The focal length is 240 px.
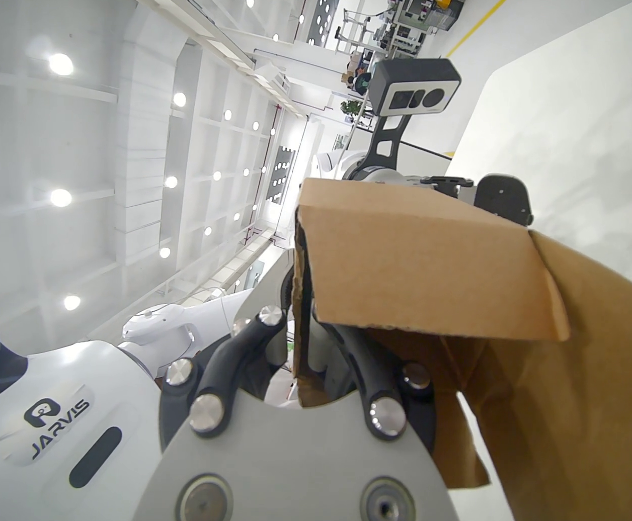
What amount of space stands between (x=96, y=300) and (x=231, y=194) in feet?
13.274

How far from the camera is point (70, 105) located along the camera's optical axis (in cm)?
263.3

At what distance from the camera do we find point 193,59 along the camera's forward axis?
4002mm

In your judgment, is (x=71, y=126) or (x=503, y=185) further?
(x=71, y=126)

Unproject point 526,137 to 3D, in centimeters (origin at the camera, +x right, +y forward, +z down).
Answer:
(28.6, 30.4, -16.6)

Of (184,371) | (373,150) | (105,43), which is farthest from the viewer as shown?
(105,43)

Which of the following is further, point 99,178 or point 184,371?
point 99,178

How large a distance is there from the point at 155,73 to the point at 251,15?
8.263ft

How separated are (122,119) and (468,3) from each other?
4.816m

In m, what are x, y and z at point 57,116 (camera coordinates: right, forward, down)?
(-3.300, 2.543, -1.829)

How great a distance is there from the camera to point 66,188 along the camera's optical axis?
9.802ft

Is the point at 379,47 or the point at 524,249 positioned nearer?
the point at 524,249

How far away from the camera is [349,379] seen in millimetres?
72

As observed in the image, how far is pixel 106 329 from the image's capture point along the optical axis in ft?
13.982

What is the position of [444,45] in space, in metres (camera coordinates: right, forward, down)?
(1.474, 2.476, -2.451)

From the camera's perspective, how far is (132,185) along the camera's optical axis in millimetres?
3914

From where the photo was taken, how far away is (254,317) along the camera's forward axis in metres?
0.090

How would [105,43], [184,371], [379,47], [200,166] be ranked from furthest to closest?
[200,166], [379,47], [105,43], [184,371]

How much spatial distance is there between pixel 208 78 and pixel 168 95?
3.509 ft

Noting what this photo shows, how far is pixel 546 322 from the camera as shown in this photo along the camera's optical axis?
6.5cm

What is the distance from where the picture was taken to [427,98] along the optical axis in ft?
0.631

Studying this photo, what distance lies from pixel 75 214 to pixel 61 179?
1.918ft

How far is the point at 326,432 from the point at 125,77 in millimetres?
5055
